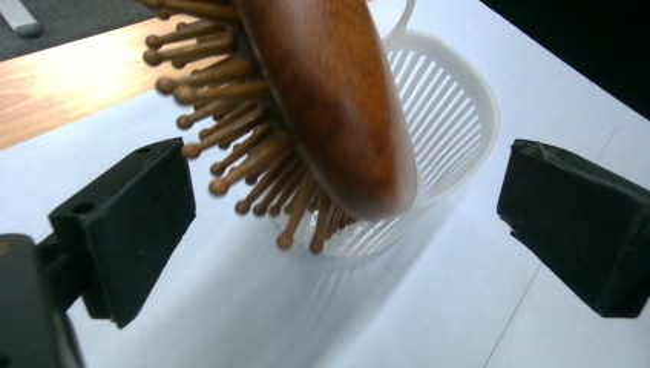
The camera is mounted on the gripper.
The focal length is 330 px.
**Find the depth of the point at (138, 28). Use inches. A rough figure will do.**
I'd estimate 12 in.

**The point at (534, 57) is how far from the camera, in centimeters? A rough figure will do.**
41 cm or so.

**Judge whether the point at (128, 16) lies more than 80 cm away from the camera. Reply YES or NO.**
YES

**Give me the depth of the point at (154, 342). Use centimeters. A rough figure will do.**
I'd estimate 18 cm.

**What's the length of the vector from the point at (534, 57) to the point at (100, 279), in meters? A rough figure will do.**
Looks like 0.50 m.

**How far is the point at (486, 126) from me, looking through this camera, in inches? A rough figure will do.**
About 8 in from the camera.

